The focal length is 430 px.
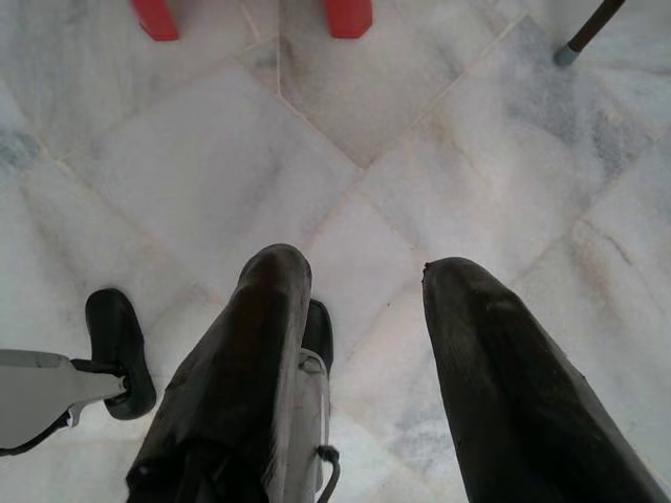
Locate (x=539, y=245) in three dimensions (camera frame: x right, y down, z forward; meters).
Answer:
(0.306, -0.003, 0.635)

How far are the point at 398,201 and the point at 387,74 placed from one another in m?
0.189

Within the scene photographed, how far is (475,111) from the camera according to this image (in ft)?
2.072

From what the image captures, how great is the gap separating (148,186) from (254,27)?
0.928 feet

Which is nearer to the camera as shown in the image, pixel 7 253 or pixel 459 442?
pixel 459 442

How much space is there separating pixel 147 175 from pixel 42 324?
277 mm

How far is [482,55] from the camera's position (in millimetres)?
630

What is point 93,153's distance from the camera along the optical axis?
63.3 centimetres

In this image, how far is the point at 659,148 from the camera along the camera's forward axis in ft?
2.082

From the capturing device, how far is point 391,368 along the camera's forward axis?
0.633 meters

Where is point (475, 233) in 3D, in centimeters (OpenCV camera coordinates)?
(20.9, -2.1, 63.3)

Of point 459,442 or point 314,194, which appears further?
point 314,194

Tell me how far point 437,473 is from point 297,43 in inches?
26.68

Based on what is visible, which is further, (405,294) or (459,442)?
(405,294)

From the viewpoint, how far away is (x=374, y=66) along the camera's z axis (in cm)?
62.8

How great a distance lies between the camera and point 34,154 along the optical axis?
63.4cm

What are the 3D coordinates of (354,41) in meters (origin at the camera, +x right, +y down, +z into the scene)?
(0.029, -0.305, 0.627)

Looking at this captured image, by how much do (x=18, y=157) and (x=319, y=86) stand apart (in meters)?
0.463

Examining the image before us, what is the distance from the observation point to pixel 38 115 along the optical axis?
63.3cm

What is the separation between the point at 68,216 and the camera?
635mm

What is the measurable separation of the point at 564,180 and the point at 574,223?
66 millimetres
